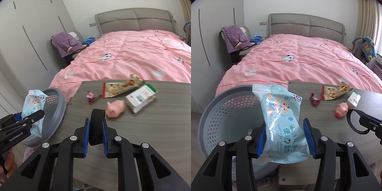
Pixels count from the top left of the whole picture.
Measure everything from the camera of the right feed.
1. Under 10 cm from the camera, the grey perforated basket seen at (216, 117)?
no
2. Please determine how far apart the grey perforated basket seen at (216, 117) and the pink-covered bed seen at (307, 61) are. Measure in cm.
63.1 cm
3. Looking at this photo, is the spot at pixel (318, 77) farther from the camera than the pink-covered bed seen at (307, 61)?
no
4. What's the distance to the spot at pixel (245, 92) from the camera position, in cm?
27.2 cm
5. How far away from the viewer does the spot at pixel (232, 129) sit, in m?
0.304 m
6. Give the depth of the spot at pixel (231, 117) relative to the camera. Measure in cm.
29.5 cm
